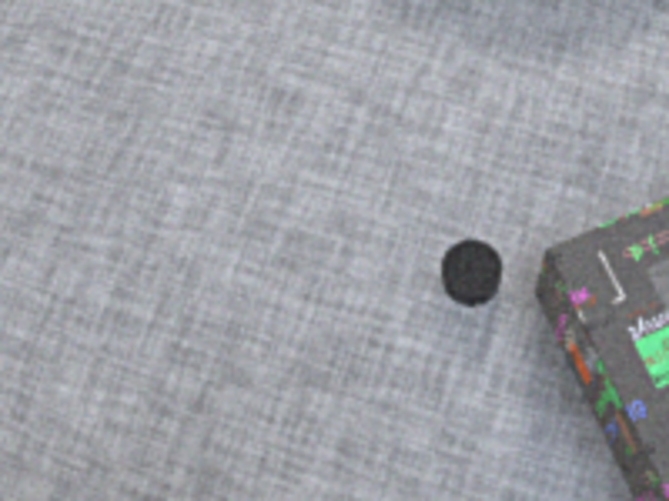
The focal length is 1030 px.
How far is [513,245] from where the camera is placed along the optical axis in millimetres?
421

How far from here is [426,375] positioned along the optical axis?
1.340 feet

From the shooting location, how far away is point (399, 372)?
1.346ft

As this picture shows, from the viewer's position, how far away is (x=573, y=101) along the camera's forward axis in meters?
0.439

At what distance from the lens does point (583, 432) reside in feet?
1.290
